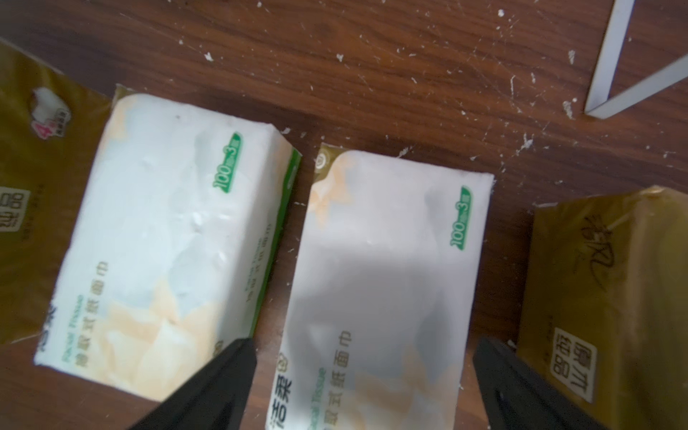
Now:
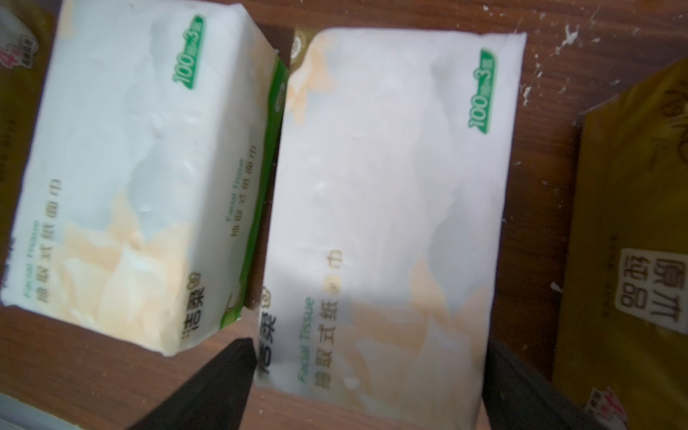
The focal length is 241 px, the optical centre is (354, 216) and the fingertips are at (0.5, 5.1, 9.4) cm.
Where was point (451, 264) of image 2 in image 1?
[432, 348]
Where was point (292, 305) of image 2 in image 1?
[307, 373]
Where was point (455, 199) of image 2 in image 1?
[437, 299]
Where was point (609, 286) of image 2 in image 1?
[546, 354]
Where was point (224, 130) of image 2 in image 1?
[251, 222]
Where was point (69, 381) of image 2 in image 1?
[69, 422]
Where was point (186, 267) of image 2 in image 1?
[213, 339]
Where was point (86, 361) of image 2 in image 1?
[89, 403]
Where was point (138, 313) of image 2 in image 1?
[171, 379]
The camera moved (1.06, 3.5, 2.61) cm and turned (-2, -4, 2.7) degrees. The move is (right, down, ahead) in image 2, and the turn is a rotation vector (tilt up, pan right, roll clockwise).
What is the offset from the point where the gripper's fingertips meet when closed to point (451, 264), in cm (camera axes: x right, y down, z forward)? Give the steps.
Match in image 1: (432, 348)
Lens distortion: small, but non-square pixels can throw off triangulation
Estimated depth ≈ 8.2 cm
Right of the camera = (x − centre x) × depth ÷ focal length = (451 − 354) × 8.2 ÷ 241 = 3.3 cm
Down from the camera = (y − centre y) × depth ÷ focal length = (264 − 216) × 8.2 ÷ 241 = 1.6 cm
Offset = (right, down, depth) − fingertips = (3.3, 1.6, 8.2) − (0.5, 5.1, 9.4) = (2.8, -3.5, -1.2) cm
Would the fingertips close on that exact spot? no
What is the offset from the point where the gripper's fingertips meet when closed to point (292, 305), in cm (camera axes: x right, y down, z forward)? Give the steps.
Match in image 1: (307, 373)
Lens distortion: small, but non-square pixels can throw off triangulation
Estimated depth ≈ 8.8 cm
Right of the camera ≈ -2.3 cm
Down from the camera ≈ 3.0 cm
Offset = (right, down, depth) − fingertips = (-2.3, 3.0, 8.8) − (0.5, 5.1, 9.4) = (-2.8, -2.1, -0.6) cm
Would the fingertips close on that exact spot? no
